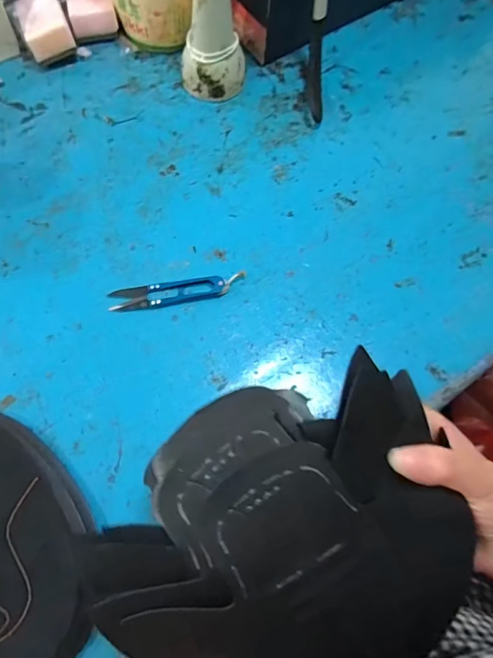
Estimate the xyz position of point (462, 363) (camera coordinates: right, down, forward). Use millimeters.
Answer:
(189, 33, 383)

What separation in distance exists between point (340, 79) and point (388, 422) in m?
0.428

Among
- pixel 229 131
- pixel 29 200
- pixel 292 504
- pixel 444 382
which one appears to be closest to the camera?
pixel 292 504

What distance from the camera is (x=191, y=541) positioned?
0.229m

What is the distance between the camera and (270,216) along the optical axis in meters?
0.436

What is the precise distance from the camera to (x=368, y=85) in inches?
20.18

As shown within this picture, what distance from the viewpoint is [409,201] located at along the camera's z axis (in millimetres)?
449

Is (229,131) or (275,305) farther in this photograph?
(229,131)

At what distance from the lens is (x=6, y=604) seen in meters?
0.272

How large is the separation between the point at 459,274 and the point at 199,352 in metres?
0.256

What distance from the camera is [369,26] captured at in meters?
0.551

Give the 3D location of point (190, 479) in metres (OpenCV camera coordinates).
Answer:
(-0.032, 0.087, 0.238)

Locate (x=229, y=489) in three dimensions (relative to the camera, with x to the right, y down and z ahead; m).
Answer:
(-0.010, 0.092, 0.233)

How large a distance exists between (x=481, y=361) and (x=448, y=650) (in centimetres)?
23.0

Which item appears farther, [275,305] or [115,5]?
[115,5]

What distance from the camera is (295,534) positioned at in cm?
22.8

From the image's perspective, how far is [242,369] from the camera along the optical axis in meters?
0.371

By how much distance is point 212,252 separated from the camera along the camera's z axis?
415mm

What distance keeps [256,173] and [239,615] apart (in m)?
0.390

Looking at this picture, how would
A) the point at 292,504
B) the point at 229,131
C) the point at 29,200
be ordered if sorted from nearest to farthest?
the point at 292,504, the point at 29,200, the point at 229,131

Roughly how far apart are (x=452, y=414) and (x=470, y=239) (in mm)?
188

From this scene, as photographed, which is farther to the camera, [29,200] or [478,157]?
[478,157]

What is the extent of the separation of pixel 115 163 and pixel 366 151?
26.1 cm
